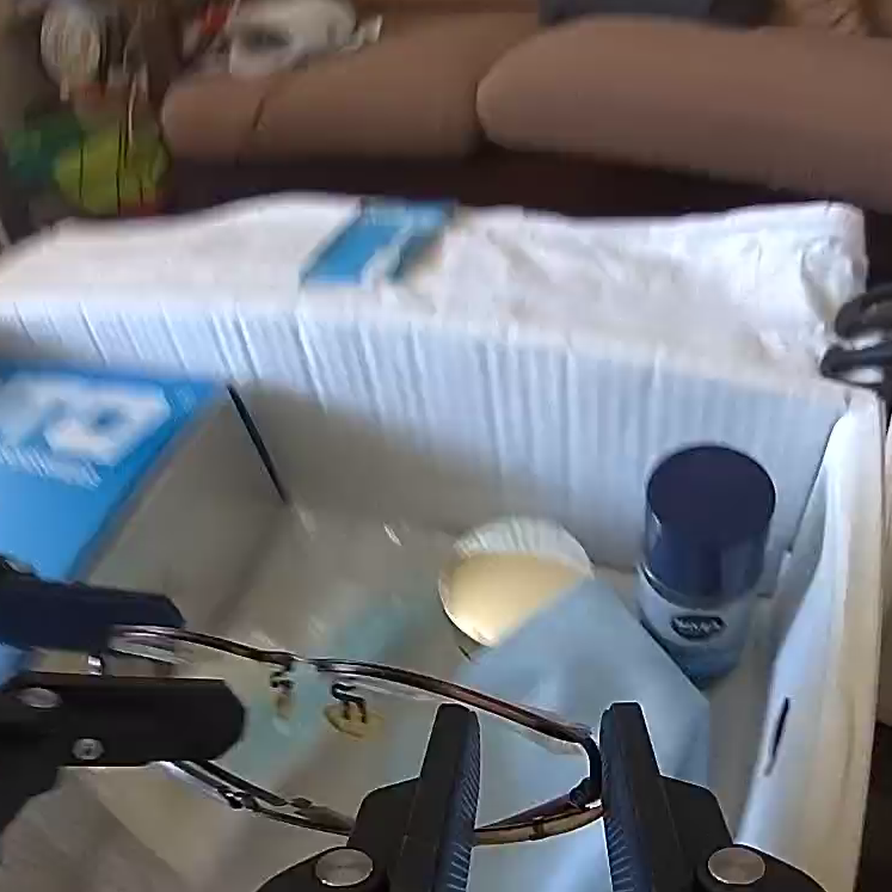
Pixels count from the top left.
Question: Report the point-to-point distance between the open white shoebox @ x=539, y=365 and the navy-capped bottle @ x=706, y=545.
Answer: 7.6cm

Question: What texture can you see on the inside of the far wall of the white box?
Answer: It has vertical ridges running along it.

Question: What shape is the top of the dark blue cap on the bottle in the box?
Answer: Round

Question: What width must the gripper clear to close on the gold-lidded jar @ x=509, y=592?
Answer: 4.6cm

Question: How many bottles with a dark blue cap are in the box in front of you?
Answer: There is one bottle with a dark blue cap.

